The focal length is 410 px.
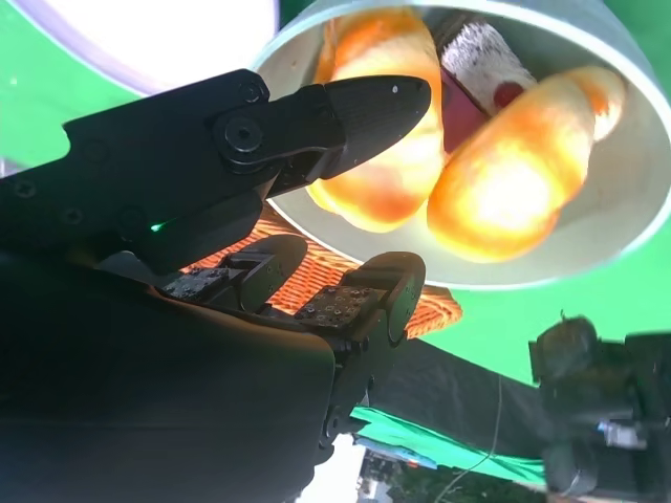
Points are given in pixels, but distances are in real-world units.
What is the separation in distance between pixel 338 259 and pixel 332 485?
1573 mm

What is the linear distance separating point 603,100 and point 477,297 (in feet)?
1.119

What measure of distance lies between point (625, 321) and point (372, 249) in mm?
322

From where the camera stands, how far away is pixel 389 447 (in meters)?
1.324

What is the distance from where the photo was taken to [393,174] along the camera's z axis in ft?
0.548

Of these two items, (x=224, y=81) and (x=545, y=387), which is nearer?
(x=224, y=81)

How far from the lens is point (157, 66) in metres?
0.304

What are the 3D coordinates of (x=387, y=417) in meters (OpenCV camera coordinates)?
(0.105, 0.374, 0.909)

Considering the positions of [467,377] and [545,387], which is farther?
[467,377]

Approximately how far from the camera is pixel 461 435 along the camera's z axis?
0.893 m

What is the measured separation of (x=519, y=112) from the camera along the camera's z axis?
15.9 cm

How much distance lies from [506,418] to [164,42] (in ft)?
3.206

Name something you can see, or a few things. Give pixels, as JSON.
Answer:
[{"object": "bread", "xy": [389, 156]}]

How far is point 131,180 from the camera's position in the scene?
0.070 meters

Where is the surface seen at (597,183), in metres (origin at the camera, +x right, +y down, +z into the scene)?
(0.129, -0.033, 0.202)

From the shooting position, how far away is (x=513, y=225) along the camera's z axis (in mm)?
174

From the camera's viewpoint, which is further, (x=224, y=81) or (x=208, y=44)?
(x=208, y=44)

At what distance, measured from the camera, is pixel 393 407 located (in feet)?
2.929
